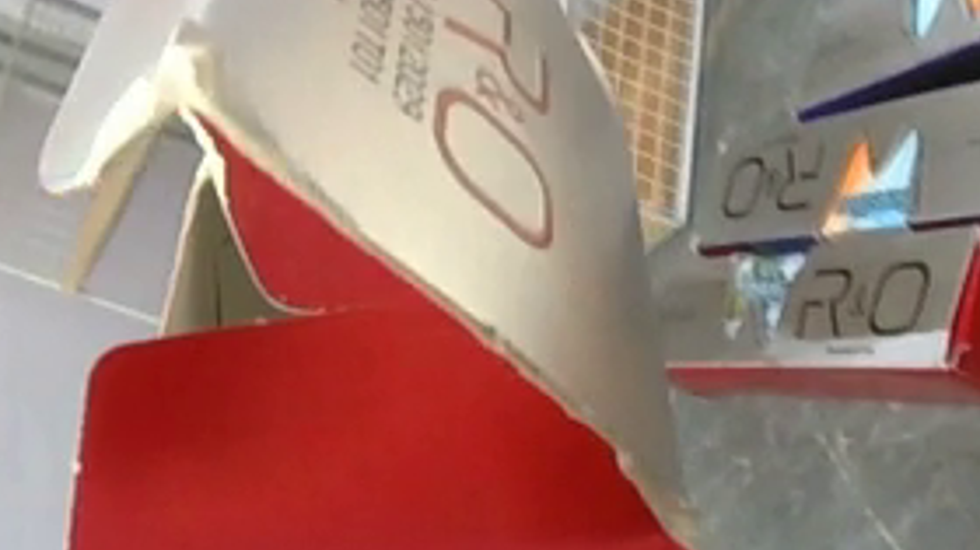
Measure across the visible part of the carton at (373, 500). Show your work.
Real size ≈ 3.8 cm
Edge pixels: (79, 492), (688, 509)
Apparent size = sqrt((688 - 79)^2 + (509 - 492)^2) = 609 px
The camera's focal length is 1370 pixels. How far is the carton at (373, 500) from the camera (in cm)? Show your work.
Depth = focal length * real size / apparent size = 1370 * 3.8 / 609 = 8.5 cm
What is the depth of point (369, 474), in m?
0.086
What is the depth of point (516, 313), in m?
0.083
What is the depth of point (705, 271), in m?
0.564
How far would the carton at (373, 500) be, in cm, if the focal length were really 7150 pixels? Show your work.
Depth = focal length * real size / apparent size = 7150 * 3.8 / 609 = 44.6 cm
